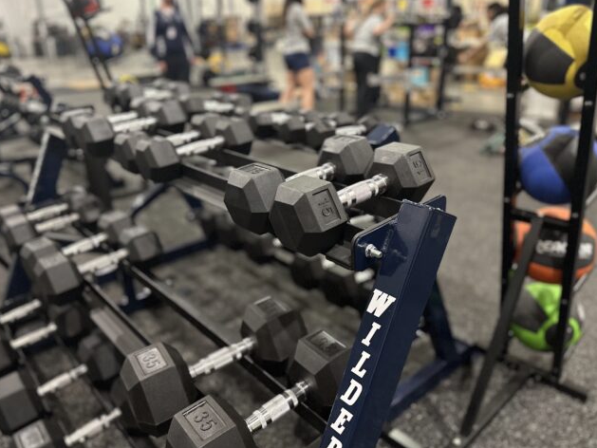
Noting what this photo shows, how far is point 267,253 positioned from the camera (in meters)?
1.91

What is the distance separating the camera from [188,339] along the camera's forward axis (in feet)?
5.47

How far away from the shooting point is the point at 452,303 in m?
1.84

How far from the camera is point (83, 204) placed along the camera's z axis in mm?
1729

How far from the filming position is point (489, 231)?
7.99ft

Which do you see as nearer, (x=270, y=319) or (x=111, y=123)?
(x=270, y=319)

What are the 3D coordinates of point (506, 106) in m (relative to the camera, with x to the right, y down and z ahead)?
(0.48, -0.27, 1.12)

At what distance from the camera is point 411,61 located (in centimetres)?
446

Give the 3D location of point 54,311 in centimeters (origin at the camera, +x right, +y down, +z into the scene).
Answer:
(-75, 27, 147)

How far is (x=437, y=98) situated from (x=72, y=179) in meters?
3.73

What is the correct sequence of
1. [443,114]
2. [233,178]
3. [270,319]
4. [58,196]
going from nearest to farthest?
[233,178] → [270,319] → [58,196] → [443,114]

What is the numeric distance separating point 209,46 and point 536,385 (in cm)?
551

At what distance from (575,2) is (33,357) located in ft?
11.3

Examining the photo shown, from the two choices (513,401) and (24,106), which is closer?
(513,401)

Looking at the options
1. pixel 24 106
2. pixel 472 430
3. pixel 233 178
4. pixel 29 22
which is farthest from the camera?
pixel 29 22

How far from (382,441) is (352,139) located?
82cm

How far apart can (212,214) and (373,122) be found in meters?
0.99

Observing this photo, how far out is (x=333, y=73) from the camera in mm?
5404

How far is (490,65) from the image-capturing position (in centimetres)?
546

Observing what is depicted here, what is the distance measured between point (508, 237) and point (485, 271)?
31.8 inches

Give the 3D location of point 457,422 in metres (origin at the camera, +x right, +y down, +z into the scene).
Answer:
(0.43, 0.54, 1.30)

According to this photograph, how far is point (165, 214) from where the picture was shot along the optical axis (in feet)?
8.94

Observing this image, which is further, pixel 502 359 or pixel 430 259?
pixel 502 359
